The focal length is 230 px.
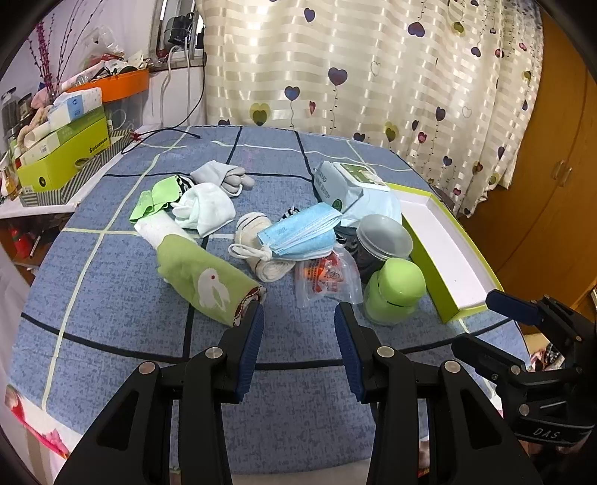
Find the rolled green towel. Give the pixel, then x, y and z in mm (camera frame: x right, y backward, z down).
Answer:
(202, 278), at (-80, -183, 24)

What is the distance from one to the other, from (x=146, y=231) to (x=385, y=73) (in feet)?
2.593

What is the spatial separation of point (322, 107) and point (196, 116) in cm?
42.3

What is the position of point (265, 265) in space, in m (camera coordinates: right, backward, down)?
(-0.031, -0.221, 0.014)

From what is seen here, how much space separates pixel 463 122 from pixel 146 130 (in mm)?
1209

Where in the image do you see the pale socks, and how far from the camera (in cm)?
[204,206], 25.3 cm

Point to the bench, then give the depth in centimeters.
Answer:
(111, 335), 15.9 centimeters

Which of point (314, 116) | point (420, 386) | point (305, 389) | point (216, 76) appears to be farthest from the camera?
point (314, 116)

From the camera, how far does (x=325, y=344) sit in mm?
205

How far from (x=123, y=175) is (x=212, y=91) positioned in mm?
357

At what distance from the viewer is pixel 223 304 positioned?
17.6 cm

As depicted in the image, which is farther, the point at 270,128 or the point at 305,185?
the point at 270,128

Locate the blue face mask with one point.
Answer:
[302,232]

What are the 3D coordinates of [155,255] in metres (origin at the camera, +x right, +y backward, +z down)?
(-0.170, -0.238, 0.007)

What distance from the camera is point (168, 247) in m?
0.193

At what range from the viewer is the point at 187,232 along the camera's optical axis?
26.4 cm

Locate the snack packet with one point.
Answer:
(324, 278)

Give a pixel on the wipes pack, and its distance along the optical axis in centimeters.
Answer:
[350, 186], 30.3 centimeters

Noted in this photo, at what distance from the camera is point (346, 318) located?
0.102m

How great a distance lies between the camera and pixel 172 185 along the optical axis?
0.284 meters

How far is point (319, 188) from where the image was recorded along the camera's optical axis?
37.0 centimetres

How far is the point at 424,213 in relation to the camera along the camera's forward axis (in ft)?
1.397
